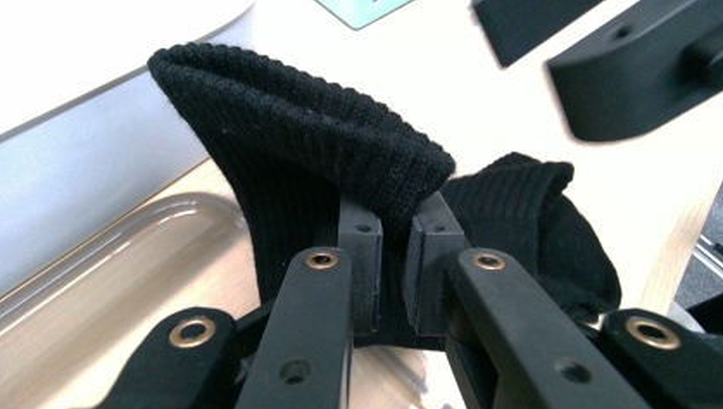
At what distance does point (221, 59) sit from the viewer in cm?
8.0

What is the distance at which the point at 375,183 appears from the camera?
0.091 meters

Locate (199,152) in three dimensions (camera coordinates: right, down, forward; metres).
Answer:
(-0.075, -0.024, 0.174)

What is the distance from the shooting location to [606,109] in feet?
0.215

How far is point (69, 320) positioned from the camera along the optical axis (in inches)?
5.63

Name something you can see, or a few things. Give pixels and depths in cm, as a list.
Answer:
- black sock [325,144]: 8.6 cm

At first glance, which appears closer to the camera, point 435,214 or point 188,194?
point 435,214

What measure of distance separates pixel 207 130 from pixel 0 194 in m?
0.071

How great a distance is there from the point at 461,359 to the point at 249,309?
107 millimetres

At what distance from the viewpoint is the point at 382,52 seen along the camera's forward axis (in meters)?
0.245

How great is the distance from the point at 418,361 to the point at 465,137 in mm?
132

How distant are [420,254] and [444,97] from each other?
0.579ft

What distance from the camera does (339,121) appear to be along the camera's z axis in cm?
8.6

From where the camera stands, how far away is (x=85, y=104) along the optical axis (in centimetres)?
10.5

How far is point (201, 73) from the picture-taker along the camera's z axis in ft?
0.260

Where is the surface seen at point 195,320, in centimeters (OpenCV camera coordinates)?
(-2.7, 1.9, 6.2)

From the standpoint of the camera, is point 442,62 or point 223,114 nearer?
point 223,114

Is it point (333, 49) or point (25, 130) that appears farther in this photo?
point (333, 49)
